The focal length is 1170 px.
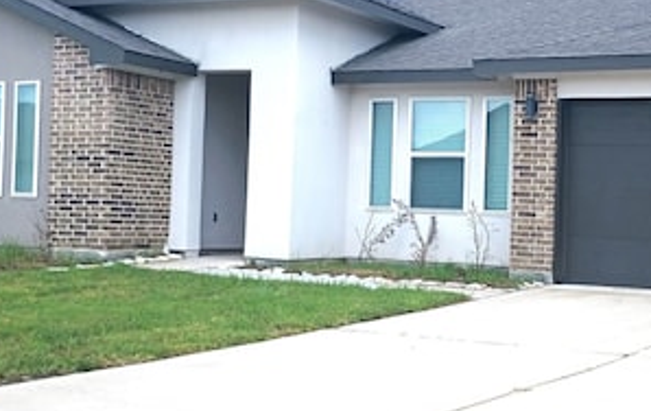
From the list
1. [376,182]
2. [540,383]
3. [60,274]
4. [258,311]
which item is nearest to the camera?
[540,383]

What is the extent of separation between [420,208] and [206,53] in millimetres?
3793

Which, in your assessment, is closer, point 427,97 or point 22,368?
point 22,368

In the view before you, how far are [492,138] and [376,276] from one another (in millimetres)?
2709

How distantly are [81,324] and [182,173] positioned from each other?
22.3ft

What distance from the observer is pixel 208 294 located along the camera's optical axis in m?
12.8

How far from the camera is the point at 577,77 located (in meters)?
14.3

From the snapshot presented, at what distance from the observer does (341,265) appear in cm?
1607

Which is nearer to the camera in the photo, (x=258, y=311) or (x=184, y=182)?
(x=258, y=311)

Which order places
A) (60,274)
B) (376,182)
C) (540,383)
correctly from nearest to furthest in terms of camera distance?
1. (540,383)
2. (60,274)
3. (376,182)

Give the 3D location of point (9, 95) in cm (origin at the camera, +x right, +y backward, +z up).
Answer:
(-445, -1708, 158)

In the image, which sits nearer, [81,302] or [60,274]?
[81,302]

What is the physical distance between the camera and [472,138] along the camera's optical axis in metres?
16.0

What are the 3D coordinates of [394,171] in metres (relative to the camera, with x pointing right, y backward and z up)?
(0.99, -16.82, 0.49)

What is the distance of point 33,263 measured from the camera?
50.9 feet

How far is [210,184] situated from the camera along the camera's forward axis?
17973 millimetres

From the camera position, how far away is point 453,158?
16213mm

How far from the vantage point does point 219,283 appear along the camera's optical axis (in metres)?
13.8

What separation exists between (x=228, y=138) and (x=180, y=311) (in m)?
7.16

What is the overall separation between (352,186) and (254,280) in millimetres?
3564

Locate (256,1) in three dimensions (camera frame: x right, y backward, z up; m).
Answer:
(-0.96, -16.34, 2.85)

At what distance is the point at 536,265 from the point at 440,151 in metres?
2.55

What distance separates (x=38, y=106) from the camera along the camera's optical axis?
660 inches
